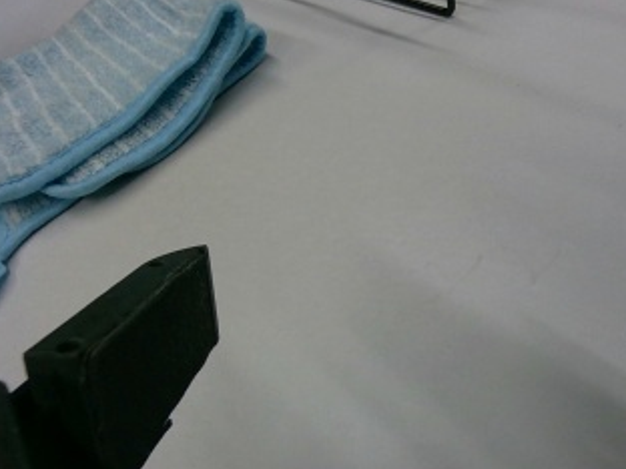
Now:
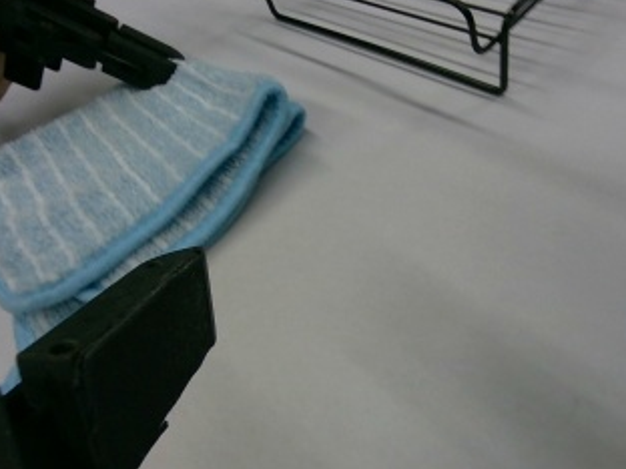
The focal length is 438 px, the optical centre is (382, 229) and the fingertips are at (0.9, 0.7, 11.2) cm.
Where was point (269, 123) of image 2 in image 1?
[228, 41]
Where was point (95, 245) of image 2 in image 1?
[60, 145]
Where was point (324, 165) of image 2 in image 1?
[283, 83]
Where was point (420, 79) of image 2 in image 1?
[371, 5]
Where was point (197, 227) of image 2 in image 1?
[157, 134]
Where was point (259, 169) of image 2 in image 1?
[218, 84]
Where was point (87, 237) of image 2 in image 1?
[54, 139]
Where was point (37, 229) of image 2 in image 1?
[10, 134]
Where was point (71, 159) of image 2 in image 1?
[47, 81]
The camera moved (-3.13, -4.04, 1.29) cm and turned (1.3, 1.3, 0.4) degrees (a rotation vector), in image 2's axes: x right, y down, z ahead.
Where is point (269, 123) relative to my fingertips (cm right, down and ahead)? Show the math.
Same point in image 1: (228, 41)
Lens distortion: small
Corrected for the turn = (228, 41) rotated by (-1.3, -1.3, -0.4) degrees = (217, 52)
Disparity in y = 52 - 123 = -71 px
Pixels from centre = 52 - 229 = -177 px
Depth = (focal length * move down - pixels from centre * move ahead) / disparity = (438 * (-4.04) - (-177) * 1.29) / (-71) = (-1769.52 - (-228.33)) / (-71) = -1541.19 / (-71) = 21.7 cm
Right of the camera = (x - centre x) * depth / focal length = (269 - 382) * 21.7 / 438 = -5.6 cm
Down from the camera = (y - centre y) * depth / focal length = (123 - 229) * 21.7 / 438 = -5.3 cm
Offset = (right, down, depth) - fingertips = (-5.6, -5.3, 21.7) - (0.9, 0.7, 11.2) = (-6.5, -6.0, 10.5) cm
Between the fingers? no
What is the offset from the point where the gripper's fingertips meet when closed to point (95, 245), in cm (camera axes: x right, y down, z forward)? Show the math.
Same point in image 1: (60, 145)
Lens distortion: small
Corrected for the turn = (60, 145) rotated by (-1.3, -1.3, -0.4) degrees = (45, 156)
Disparity in y = 156 - 245 = -89 px
Pixels from centre = 156 - 229 = -73 px
Depth = (focal length * move down - pixels from centre * move ahead) / disparity = (438 * (-4.04) - (-73) * 1.29) / (-89) = (-1769.52 - (-94.17)) / (-89) = -1675.35 / (-89) = 18.8 cm
Right of the camera = (x - centre x) * depth / focal length = (95 - 382) * 18.8 / 438 = -12.3 cm
Down from the camera = (y - centre y) * depth / focal length = (245 - 229) * 18.8 / 438 = 0.7 cm
Offset = (right, down, depth) - fingertips = (-12.3, 0.7, 18.8) - (0.9, 0.7, 11.2) = (-13.2, 0.0, 7.6) cm
Between the fingers? no
